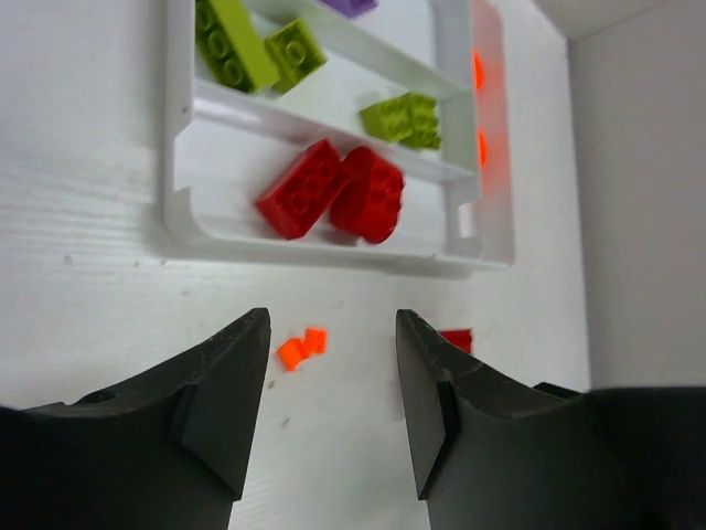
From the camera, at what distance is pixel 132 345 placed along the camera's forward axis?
215mm

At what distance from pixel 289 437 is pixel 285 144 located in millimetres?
190

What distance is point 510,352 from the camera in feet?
1.585

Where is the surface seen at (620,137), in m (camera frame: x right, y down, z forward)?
(0.422, -0.212, 0.679)

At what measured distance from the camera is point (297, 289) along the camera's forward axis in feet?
0.943

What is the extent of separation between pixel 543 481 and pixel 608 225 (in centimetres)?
74.7

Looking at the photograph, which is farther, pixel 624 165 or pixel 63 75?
pixel 624 165

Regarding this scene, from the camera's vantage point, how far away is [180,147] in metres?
0.238

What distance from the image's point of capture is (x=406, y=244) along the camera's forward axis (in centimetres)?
36.3

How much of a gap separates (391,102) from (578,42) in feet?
1.943

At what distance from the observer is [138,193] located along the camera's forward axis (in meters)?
0.222

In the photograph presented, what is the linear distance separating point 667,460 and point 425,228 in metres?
0.358

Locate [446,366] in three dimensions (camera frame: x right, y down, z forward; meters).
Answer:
(0.020, 0.020, 0.093)

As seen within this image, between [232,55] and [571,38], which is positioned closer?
[232,55]

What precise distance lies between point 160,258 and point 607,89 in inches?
29.69

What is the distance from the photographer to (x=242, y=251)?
25.9 centimetres

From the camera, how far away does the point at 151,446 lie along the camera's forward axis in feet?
0.202

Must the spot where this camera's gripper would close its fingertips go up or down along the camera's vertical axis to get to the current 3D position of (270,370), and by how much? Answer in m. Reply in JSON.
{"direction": "down", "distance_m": 0.045}

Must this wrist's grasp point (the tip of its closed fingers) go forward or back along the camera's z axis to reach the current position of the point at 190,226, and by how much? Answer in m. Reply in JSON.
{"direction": "forward", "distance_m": 0.061}

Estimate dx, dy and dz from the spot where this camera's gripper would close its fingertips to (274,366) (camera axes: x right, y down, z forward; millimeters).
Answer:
(-45, 43, 120)

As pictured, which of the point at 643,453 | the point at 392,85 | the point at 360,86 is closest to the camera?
the point at 643,453

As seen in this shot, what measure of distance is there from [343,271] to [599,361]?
55.3 cm

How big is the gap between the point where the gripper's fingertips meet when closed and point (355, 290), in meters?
0.174

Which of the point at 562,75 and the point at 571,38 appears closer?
the point at 562,75

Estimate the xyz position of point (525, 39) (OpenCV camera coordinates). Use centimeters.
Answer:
(23.4, -31.9, 58.7)

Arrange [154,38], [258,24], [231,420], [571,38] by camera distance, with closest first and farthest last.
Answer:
[231,420], [154,38], [258,24], [571,38]

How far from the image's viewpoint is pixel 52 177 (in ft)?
0.646
